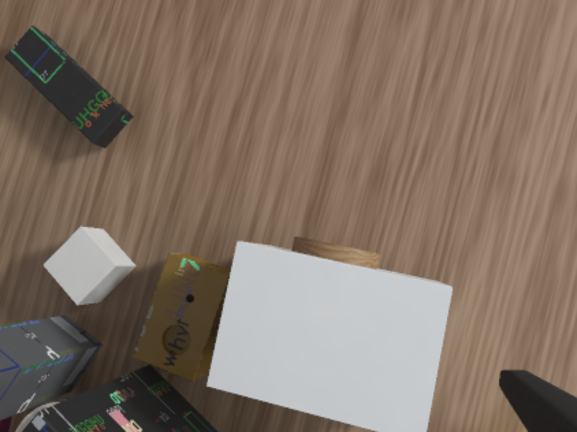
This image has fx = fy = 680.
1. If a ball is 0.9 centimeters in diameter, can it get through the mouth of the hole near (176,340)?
yes
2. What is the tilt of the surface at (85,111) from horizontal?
0°
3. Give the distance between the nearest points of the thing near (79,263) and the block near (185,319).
2.8 centimeters
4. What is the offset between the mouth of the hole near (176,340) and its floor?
0.6 centimeters
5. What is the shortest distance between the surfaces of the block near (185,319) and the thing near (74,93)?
8.7 centimeters
